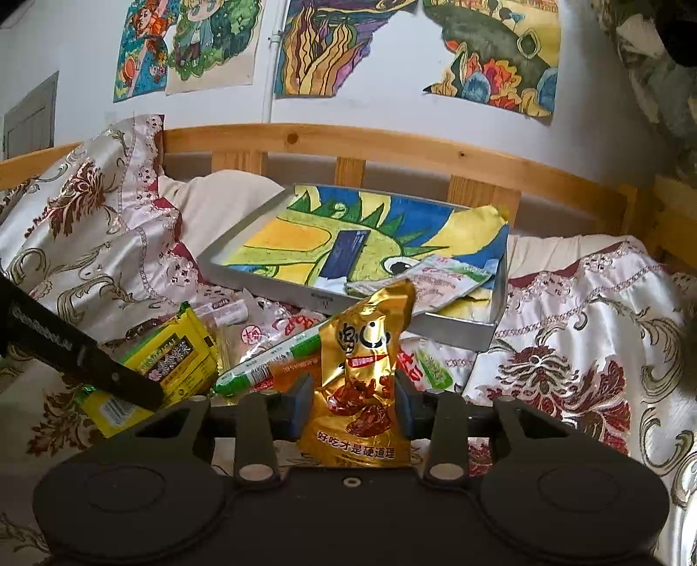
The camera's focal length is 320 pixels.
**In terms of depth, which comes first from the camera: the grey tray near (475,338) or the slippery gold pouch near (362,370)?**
The slippery gold pouch.

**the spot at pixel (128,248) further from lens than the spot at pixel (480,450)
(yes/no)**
Yes.

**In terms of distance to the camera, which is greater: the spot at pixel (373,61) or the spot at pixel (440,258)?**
The spot at pixel (373,61).

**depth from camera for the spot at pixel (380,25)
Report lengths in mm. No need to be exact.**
433mm.

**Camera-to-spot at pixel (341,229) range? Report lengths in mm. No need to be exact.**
470mm.

